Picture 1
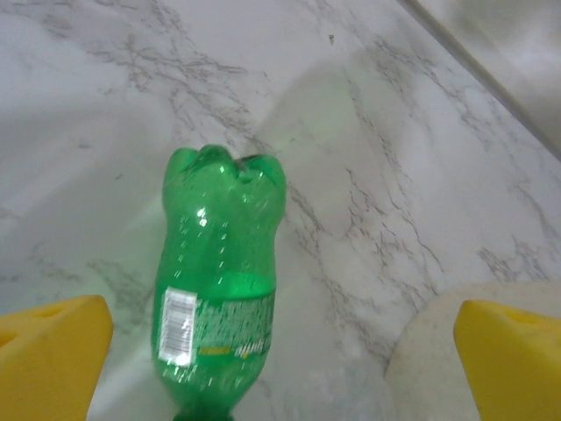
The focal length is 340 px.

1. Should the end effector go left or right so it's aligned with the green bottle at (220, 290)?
left
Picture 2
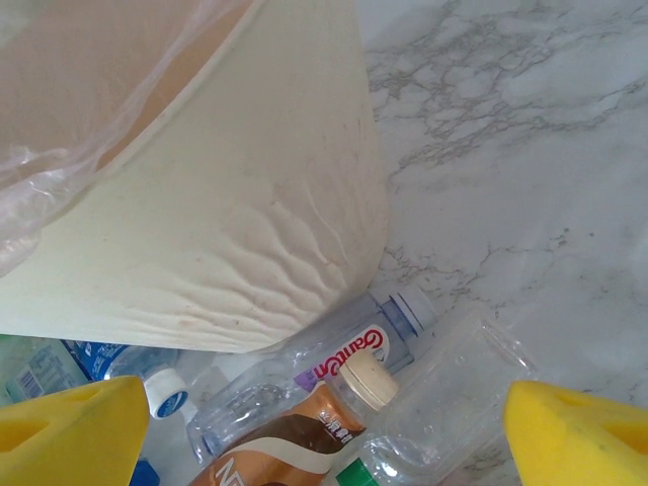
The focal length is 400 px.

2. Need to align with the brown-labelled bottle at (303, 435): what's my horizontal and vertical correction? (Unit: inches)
left by 0.5; down by 4.2
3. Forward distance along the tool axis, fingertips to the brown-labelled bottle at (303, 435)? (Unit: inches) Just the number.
3.1
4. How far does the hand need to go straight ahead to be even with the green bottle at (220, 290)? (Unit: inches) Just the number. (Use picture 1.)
1.8
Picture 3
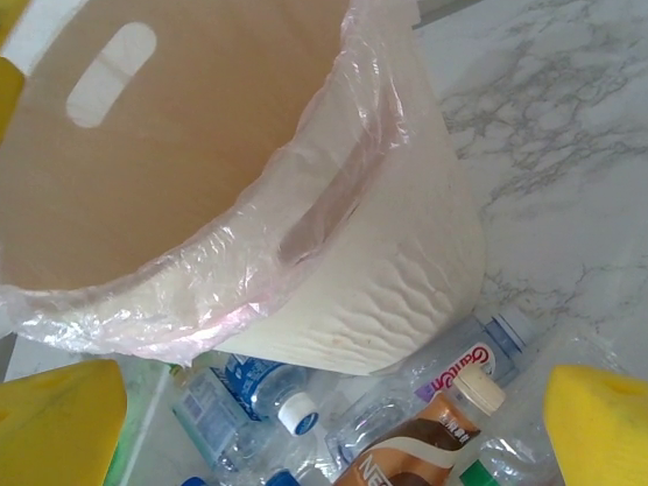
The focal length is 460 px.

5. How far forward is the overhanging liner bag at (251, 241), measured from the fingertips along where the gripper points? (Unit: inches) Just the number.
2.9
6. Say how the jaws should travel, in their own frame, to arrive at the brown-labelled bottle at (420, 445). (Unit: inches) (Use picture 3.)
right by 2.1; down by 7.4; forward by 5.3
